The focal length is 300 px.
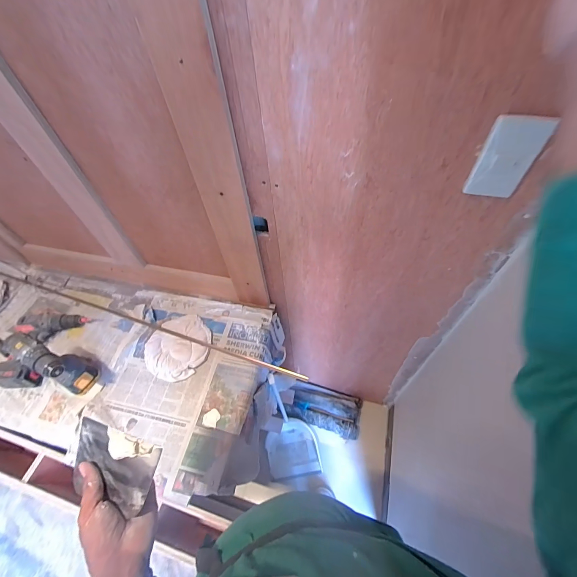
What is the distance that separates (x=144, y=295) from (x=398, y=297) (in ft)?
2.692

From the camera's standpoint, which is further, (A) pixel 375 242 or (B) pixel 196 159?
(A) pixel 375 242

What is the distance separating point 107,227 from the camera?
89.7cm

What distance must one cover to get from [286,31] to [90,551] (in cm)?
69.0

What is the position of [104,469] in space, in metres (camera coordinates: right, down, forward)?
(-0.255, 0.250, 0.414)

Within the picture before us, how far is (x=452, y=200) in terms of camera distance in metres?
0.522

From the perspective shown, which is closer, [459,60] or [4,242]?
[459,60]

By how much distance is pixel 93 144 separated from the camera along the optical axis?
2.099ft

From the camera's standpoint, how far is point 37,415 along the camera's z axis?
843 millimetres

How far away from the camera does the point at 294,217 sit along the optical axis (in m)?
0.651

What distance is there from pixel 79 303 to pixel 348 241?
0.961 meters

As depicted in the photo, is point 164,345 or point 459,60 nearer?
point 459,60

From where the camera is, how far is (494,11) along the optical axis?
32.6cm

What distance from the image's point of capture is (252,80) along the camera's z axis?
0.449m

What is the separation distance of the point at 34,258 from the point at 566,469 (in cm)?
154.5

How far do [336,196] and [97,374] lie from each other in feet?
2.704

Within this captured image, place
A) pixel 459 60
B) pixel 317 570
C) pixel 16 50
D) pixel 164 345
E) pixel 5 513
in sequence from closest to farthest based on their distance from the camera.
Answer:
pixel 317 570 → pixel 459 60 → pixel 16 50 → pixel 164 345 → pixel 5 513

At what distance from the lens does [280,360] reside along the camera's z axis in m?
1.040

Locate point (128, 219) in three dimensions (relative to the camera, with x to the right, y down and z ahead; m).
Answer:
(-0.438, -0.191, 0.820)

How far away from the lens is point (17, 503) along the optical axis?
133.8cm

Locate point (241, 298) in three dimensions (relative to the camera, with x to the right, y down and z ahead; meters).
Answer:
(-0.153, 0.034, 0.968)

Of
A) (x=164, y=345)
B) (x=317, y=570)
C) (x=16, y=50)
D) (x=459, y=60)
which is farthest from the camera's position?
(x=164, y=345)

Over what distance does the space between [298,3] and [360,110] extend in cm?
14.9
